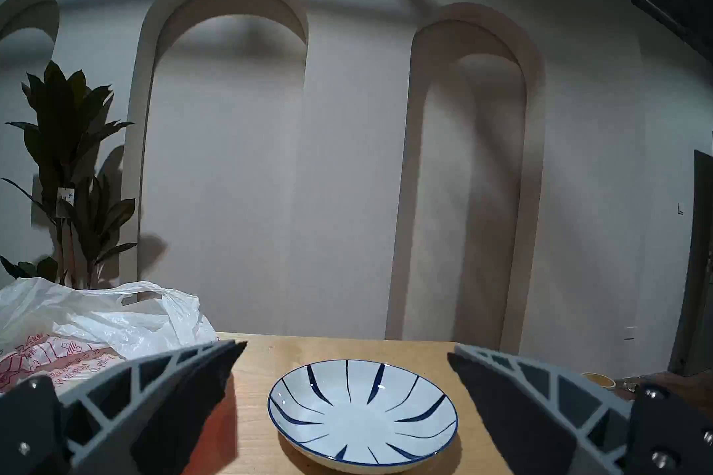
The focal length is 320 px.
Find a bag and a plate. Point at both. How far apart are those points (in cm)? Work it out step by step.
Bag: at (161, 323), depth ≈ 47.7 cm
Plate: at (358, 416), depth ≈ 36.8 cm
Difference in the image plane ≈ 31.1 cm
Depth difference = 47.7 - 36.8 = 10.9 cm
Total distance = √(difference in the image plane² + depth difference²) = √(31.1² + 10.9²) = 33.0 cm
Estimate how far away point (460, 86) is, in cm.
176.6
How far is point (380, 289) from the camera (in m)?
1.669
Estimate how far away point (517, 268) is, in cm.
189.3
